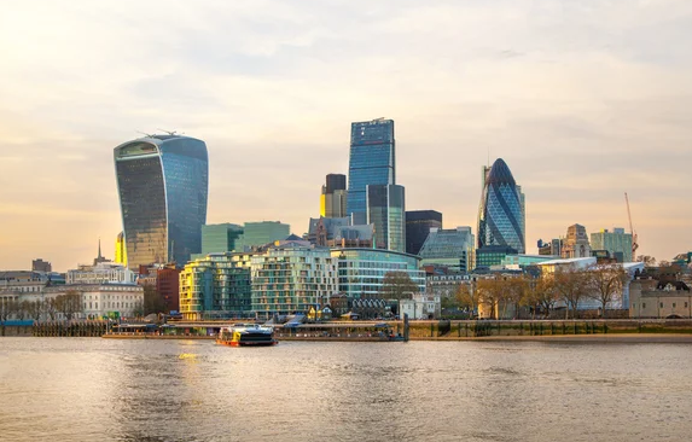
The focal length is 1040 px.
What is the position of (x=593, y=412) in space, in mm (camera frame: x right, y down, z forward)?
(15416, 11923, 65042)

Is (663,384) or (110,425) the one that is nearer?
(110,425)

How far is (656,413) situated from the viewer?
64.1 metres

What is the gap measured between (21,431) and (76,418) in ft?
20.7

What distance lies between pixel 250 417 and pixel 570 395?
2376 cm

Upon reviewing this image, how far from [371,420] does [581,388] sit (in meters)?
22.5

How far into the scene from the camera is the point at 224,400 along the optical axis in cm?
7357

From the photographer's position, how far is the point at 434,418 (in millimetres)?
63126

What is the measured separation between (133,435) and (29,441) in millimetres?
5526

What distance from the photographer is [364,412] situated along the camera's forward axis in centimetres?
6630

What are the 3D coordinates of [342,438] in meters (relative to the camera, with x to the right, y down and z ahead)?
(-0.19, 11.71, 56.04)

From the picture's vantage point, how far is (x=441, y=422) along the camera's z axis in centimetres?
6163

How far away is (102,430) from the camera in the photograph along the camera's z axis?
59766 mm

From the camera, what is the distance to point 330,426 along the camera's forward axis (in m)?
60.3

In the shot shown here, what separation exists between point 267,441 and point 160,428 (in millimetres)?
8295

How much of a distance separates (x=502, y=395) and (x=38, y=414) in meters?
31.8

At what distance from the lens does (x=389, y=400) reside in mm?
72678

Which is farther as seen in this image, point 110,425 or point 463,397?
point 463,397

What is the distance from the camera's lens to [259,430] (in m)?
58.8

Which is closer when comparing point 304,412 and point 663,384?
point 304,412

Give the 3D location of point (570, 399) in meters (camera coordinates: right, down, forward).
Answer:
(15.41, 12.23, 71.67)
